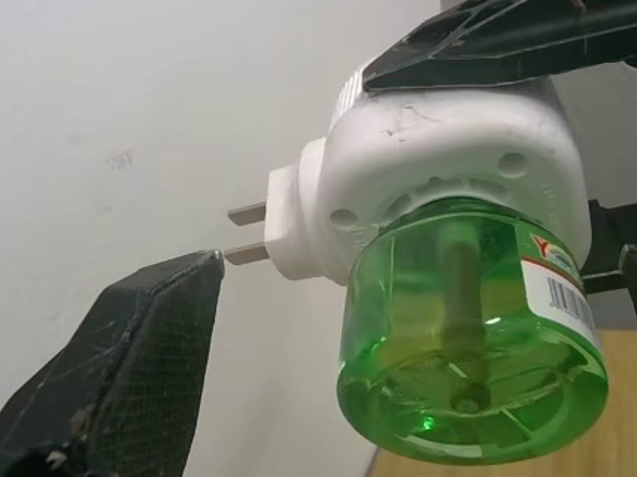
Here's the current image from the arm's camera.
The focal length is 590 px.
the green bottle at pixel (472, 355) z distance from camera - 8.8 cm.
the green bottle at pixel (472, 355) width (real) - 4.0 cm.
